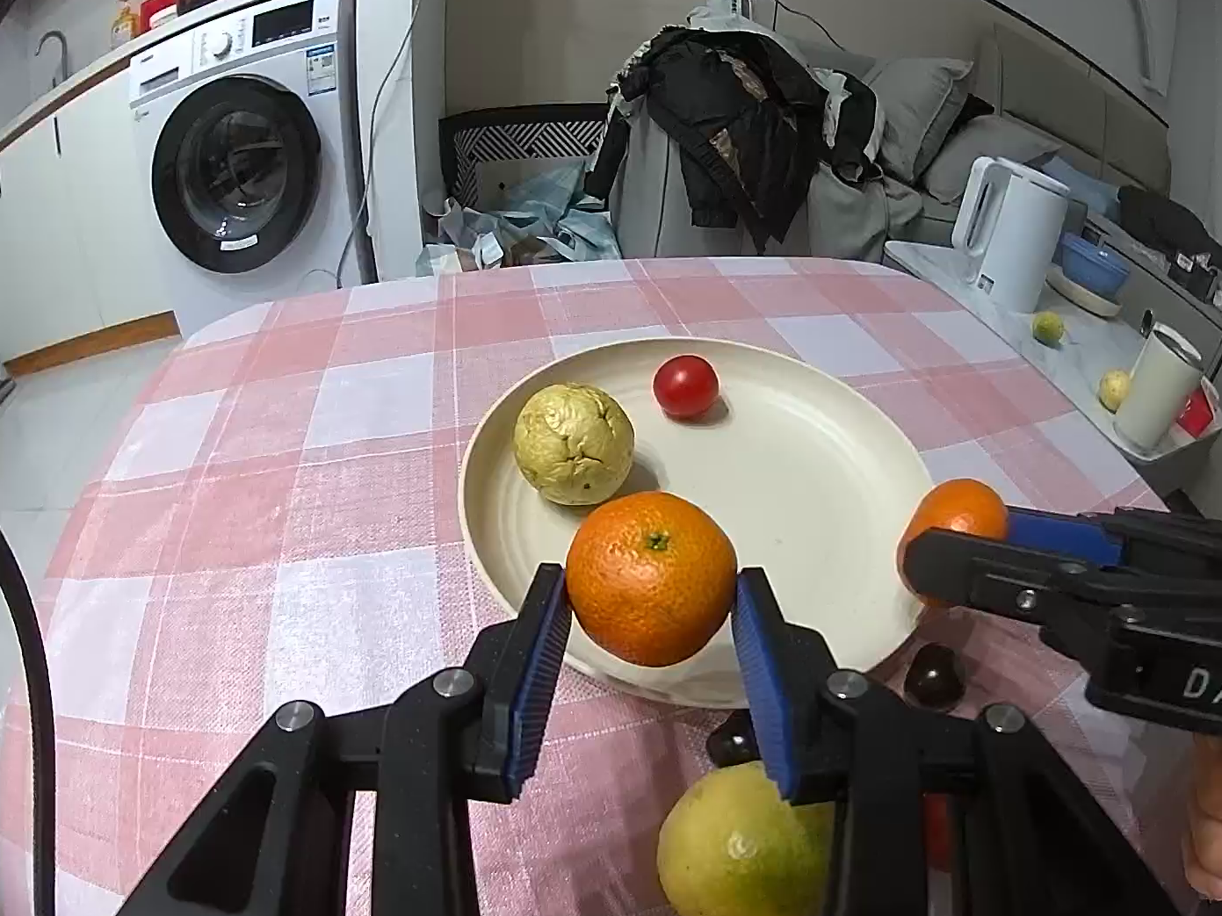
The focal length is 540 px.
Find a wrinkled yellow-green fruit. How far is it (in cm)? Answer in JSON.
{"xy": [574, 455], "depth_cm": 19.2}
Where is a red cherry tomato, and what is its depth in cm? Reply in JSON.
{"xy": [686, 385], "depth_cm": 25.4}
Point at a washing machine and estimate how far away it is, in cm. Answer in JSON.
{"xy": [243, 153], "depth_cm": 90.9}
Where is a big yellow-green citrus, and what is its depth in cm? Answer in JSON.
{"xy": [740, 860], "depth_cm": 9.2}
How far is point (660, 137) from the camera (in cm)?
92.2
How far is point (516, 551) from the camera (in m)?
0.198
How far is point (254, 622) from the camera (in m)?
0.161
